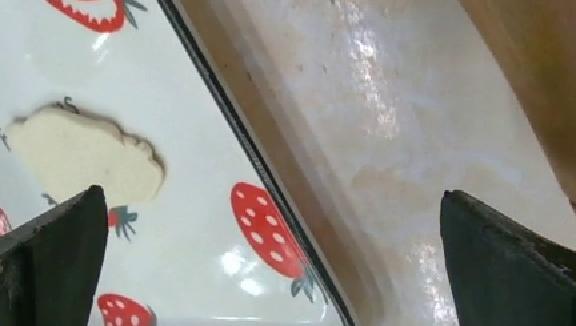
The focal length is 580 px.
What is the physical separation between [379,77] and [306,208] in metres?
0.07

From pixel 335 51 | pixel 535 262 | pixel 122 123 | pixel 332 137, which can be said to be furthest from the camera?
pixel 122 123

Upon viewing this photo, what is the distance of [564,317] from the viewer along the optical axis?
8.6 centimetres

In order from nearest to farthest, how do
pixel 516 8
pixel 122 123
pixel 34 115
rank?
pixel 516 8, pixel 122 123, pixel 34 115

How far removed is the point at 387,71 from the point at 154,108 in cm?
12.1

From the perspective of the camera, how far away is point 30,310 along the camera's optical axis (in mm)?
103

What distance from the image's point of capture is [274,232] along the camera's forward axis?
25.7 centimetres

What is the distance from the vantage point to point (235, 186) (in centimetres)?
25.6

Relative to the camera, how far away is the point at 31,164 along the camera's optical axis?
361 millimetres

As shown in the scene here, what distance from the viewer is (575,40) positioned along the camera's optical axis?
0.392 feet

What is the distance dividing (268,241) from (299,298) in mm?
33

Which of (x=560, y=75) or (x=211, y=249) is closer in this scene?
(x=560, y=75)

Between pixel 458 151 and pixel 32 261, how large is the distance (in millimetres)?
130

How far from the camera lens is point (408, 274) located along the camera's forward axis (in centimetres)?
22.7

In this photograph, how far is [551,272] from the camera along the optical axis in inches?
3.67

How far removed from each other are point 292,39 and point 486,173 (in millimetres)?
78

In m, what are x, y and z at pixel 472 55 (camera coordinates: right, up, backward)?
(0.053, 0.031, -0.164)

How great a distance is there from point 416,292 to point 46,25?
210 mm

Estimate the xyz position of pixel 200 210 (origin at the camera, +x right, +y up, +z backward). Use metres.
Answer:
(-0.042, -0.023, -0.283)

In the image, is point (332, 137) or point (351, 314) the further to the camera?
point (351, 314)

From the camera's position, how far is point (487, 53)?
0.530 ft

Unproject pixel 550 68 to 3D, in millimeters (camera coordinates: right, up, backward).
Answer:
(57, 21, -124)

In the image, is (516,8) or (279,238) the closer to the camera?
(516,8)
